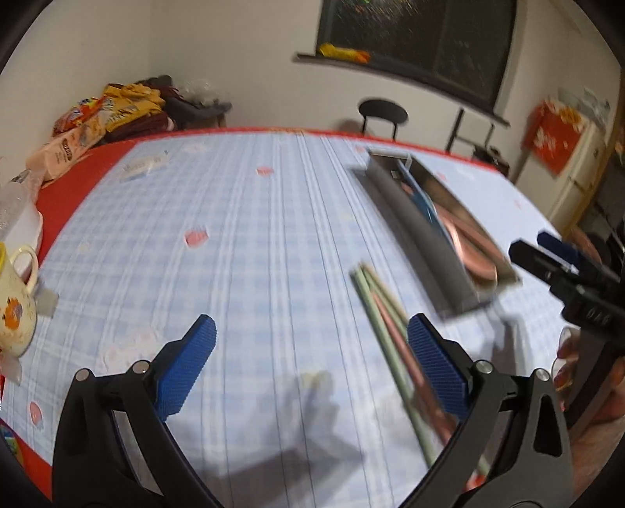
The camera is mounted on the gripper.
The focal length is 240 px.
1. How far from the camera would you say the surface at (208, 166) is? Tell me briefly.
0.341 m.
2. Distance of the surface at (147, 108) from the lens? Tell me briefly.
It's about 0.541 m away.
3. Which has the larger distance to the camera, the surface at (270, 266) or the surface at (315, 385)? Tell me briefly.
Farther: the surface at (270, 266)
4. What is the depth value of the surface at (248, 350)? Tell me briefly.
Approximately 0.161 m.
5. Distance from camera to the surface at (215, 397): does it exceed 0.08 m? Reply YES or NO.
YES
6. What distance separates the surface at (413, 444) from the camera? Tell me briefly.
Close to 0.118 m.
